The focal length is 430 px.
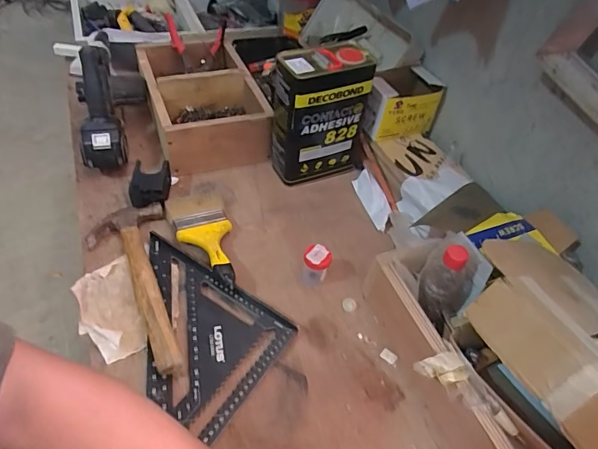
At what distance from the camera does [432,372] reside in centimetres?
51.8

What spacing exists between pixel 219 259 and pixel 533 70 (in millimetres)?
586

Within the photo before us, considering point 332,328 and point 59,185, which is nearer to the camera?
point 332,328

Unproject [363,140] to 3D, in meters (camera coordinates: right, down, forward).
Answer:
(0.136, -0.176, 0.898)

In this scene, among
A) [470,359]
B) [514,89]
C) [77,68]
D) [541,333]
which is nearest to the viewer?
[541,333]

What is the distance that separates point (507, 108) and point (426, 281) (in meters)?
0.364

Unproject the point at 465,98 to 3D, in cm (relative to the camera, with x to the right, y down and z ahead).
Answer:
(32.8, -24.9, 84.5)

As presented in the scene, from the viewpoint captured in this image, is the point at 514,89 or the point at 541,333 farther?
the point at 514,89

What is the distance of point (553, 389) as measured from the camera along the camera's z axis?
454 millimetres

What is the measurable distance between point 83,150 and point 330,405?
624 mm

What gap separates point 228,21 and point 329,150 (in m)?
0.948

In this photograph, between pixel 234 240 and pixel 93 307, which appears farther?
pixel 234 240

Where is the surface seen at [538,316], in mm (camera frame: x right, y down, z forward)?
(268, 103, 480)

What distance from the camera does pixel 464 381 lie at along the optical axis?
53.0 cm

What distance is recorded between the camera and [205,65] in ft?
3.334

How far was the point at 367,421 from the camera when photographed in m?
0.577

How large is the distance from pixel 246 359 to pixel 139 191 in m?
0.405

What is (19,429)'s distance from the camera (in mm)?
321

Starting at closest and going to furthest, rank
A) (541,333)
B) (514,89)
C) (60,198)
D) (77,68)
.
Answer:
(541,333) < (514,89) < (77,68) < (60,198)

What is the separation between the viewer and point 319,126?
2.573 feet

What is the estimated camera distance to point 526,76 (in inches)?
27.61

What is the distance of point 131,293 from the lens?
0.657 metres

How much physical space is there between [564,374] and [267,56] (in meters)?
1.017
